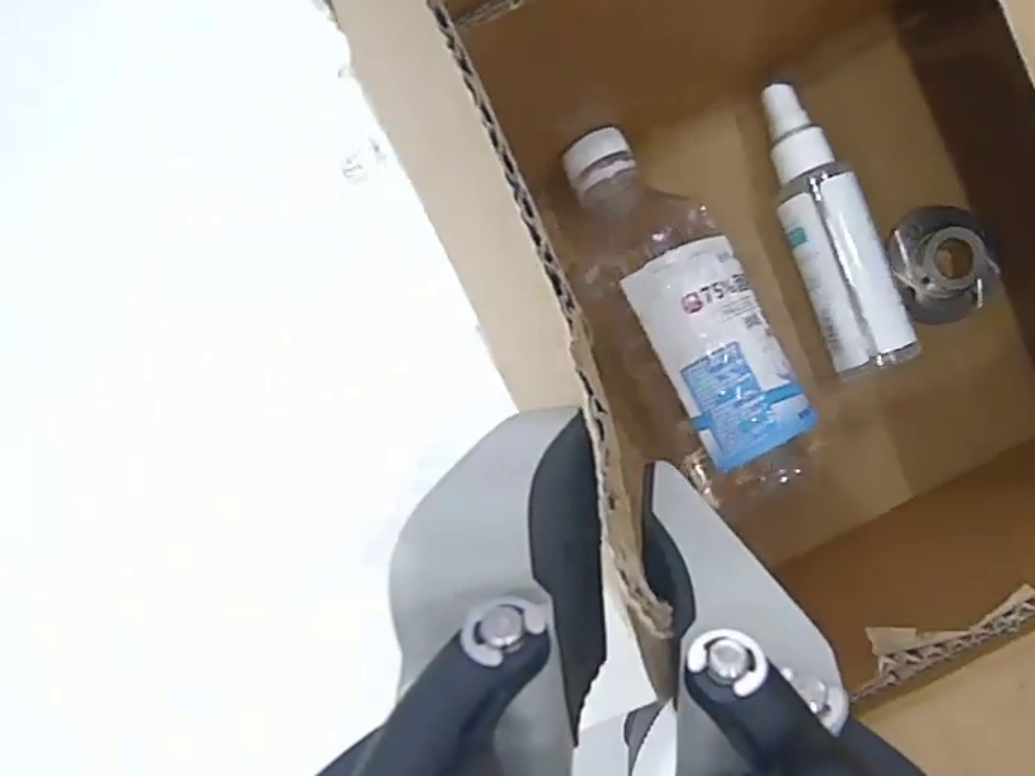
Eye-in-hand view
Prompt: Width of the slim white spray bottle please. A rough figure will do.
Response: 32 millimetres

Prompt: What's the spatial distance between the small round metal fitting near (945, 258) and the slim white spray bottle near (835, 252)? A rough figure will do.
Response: 57 millimetres

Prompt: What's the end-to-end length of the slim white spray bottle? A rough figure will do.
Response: 119 millimetres

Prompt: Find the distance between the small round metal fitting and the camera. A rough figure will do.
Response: 292 millimetres

